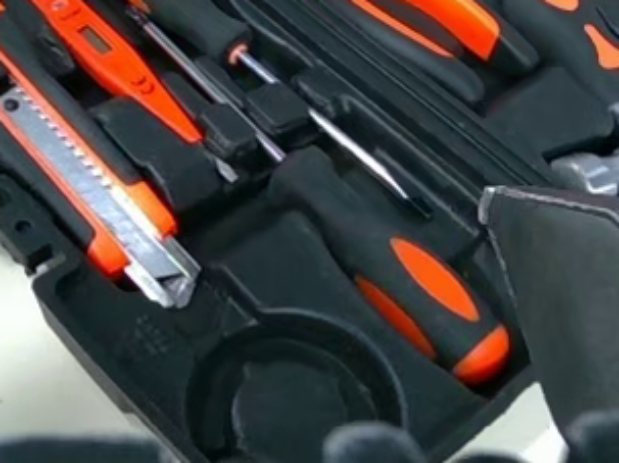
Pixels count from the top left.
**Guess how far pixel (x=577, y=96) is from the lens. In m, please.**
Somewhere near 0.30 m.

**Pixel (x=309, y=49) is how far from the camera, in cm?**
It's about 29 cm away.

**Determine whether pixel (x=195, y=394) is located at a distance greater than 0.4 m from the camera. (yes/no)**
No

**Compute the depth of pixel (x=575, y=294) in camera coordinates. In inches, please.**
3 in, roughly.

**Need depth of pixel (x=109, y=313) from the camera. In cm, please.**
Estimated at 23 cm.

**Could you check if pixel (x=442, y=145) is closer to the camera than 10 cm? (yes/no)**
No

